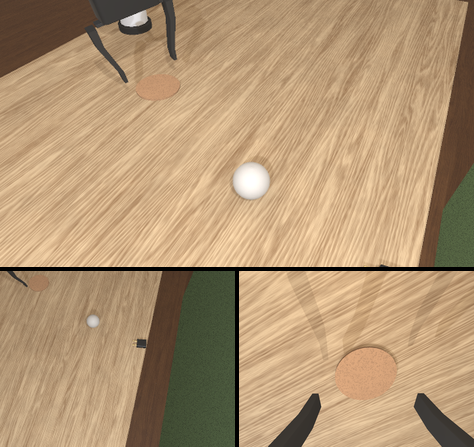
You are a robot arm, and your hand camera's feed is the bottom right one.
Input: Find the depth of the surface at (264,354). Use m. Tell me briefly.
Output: I'd say 0.126 m.
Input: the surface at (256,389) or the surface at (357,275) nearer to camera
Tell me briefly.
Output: I'd say the surface at (357,275).
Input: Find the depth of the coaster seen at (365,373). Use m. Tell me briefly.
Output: The coaster seen at (365,373) sits about 0.151 m away.
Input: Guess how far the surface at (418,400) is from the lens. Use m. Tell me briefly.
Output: Its depth is about 0.105 m.
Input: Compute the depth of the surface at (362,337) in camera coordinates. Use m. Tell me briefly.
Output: It's roughly 0.131 m from the lens.
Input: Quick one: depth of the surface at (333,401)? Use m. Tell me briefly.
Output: About 0.173 m.
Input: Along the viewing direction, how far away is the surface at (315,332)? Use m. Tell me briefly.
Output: Estimated at 0.122 m.
